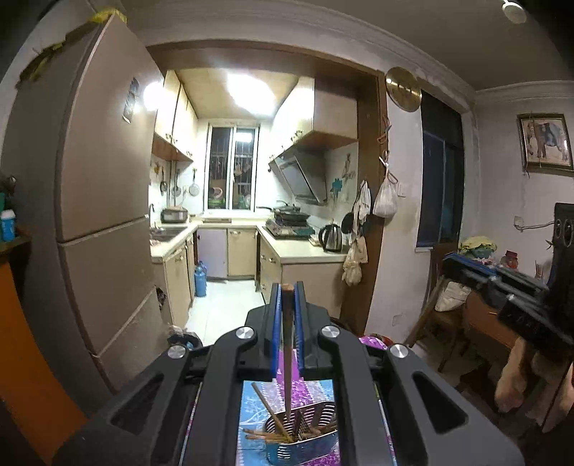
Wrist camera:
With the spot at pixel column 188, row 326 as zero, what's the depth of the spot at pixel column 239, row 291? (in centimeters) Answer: The spot at pixel column 239, row 291 is 86 cm farther back.
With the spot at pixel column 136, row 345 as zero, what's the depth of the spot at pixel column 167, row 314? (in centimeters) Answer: The spot at pixel column 167, row 314 is 70 cm farther back.
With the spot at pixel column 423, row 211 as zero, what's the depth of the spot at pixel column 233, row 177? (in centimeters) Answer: The spot at pixel column 233, row 177 is 174 cm farther back.
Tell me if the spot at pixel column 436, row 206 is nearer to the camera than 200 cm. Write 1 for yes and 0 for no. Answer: 1
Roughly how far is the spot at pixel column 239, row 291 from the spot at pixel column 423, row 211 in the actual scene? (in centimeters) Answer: Somewhere around 218 cm.
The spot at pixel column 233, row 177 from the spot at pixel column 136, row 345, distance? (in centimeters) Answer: Just about 285 cm.
